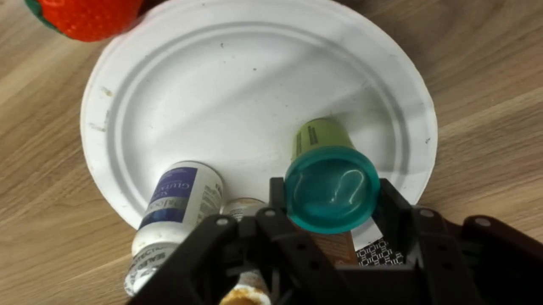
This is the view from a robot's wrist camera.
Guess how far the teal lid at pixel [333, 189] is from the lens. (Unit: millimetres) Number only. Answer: 161
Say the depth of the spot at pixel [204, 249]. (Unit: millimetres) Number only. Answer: 101
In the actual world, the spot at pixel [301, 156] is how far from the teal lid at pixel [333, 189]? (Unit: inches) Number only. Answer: 1
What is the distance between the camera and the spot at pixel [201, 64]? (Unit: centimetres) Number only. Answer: 18
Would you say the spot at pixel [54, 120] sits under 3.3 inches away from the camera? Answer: nope
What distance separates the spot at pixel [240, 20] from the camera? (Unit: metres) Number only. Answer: 0.15
